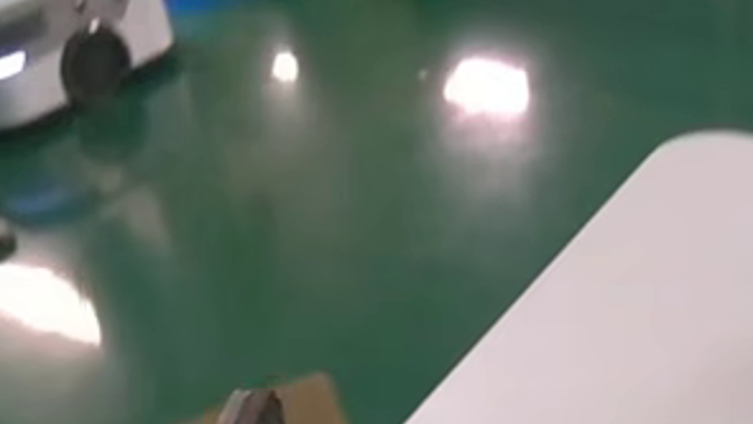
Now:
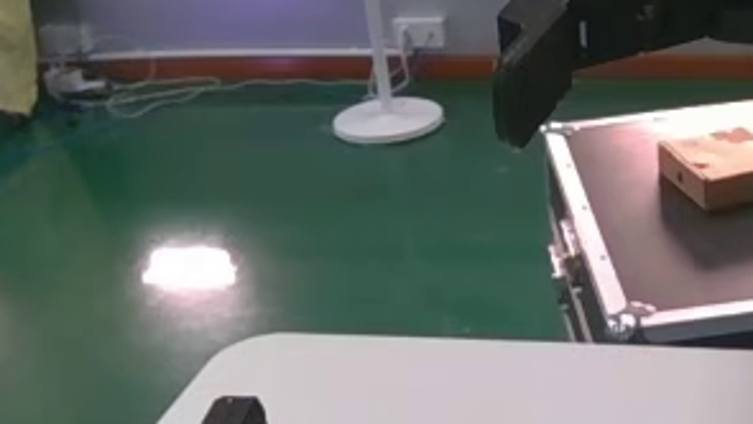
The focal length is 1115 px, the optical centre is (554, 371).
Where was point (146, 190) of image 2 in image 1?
out of view
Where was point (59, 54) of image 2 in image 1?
out of view
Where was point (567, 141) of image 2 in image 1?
out of view
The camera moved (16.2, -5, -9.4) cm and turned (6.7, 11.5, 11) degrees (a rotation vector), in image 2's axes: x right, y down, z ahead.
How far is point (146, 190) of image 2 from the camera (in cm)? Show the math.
Same point in image 1: out of view, so can't triangulate
Depth by eye ≈ 303.1 cm
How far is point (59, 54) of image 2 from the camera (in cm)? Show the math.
Same point in image 1: out of view, so can't triangulate
Depth by eye ≈ 382.1 cm
